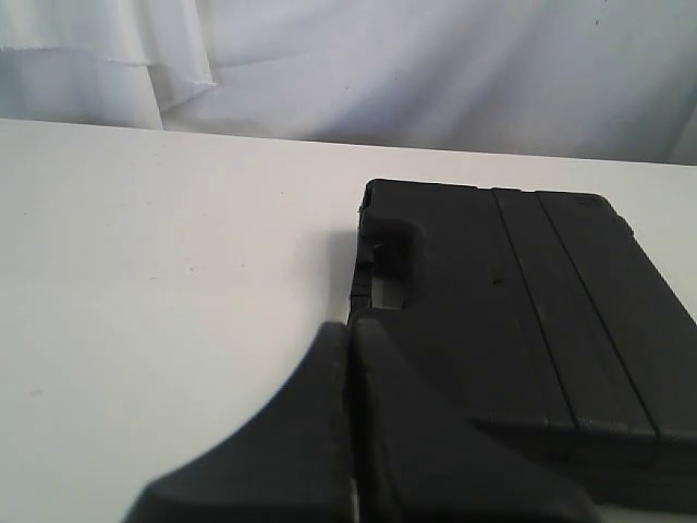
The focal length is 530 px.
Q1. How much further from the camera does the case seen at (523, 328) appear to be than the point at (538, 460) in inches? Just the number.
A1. 1.8

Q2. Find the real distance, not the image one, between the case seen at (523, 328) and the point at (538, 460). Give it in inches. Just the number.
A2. 2.9

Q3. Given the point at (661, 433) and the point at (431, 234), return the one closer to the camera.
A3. point at (661, 433)

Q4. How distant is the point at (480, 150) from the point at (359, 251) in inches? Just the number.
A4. 21.1

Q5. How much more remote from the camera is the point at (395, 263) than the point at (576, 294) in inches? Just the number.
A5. 3.4

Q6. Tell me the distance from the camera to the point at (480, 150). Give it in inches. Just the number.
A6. 34.6

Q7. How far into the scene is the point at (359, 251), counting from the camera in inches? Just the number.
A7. 16.2

